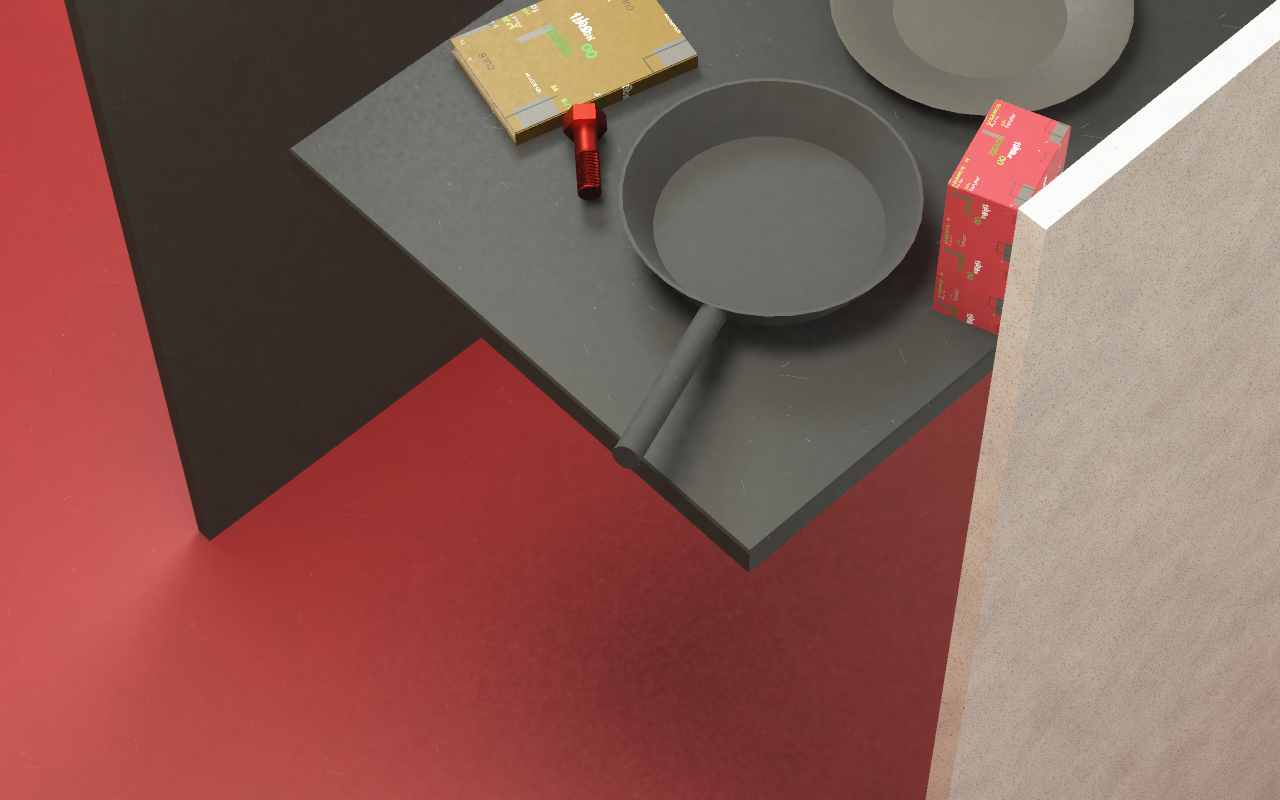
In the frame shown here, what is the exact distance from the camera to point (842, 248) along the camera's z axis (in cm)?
229.6

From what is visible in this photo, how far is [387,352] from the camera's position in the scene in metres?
3.27

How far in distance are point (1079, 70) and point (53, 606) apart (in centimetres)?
138.8

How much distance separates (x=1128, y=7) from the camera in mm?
2418

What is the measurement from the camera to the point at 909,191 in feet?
7.51

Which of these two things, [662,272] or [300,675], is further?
[300,675]

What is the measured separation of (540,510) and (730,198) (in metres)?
0.99

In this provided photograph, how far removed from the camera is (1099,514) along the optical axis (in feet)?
6.36

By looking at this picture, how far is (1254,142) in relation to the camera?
1.70 m

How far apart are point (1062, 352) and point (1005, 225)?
0.46 meters

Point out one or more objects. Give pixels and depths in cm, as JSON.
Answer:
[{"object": "bolt", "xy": [585, 141], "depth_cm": 233.3}, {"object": "book", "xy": [570, 59], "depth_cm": 239.6}]

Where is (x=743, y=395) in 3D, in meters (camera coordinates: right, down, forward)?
(0.079, -0.003, 2.221)

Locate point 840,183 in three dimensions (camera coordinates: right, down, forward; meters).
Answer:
(0.162, -0.175, 2.333)

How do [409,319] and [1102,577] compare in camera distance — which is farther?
[409,319]

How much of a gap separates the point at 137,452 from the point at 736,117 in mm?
1195

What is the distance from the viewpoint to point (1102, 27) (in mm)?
2413

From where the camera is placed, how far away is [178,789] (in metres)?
3.07

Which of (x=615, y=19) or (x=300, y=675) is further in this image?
(x=300, y=675)
